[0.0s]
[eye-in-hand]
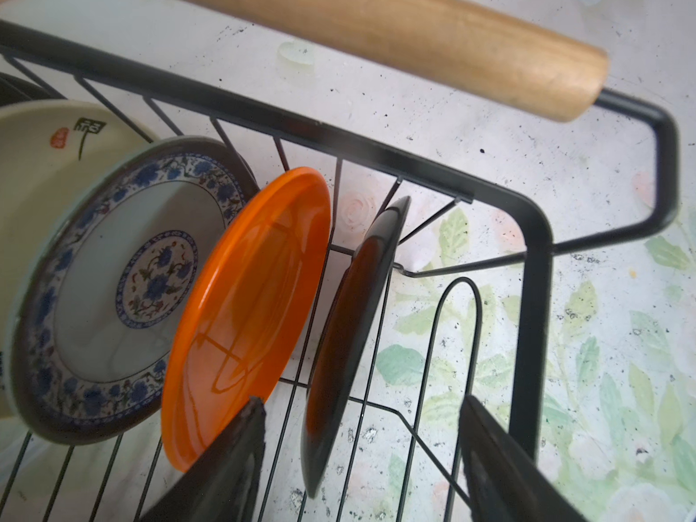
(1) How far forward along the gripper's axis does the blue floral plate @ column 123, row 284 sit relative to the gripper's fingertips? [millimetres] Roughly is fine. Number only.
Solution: 61
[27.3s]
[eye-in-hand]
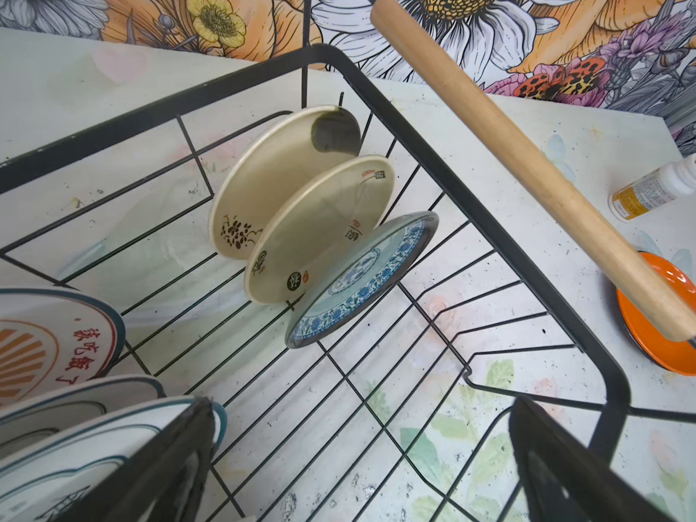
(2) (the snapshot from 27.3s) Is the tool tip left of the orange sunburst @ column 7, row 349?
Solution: No
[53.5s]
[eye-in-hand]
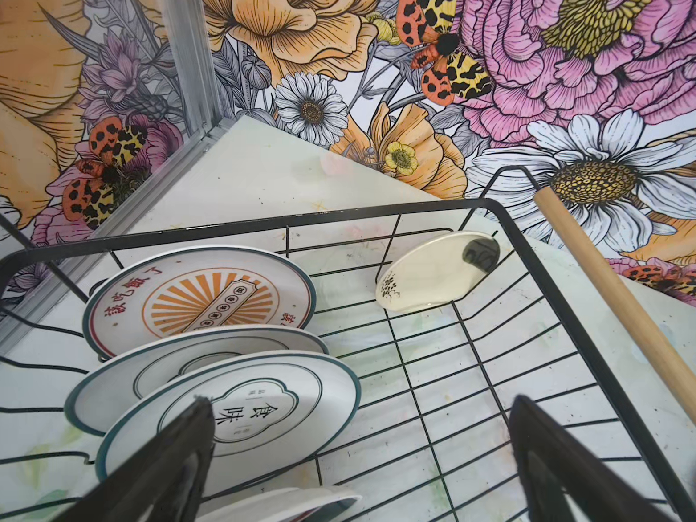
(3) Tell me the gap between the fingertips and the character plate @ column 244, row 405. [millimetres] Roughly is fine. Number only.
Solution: 170
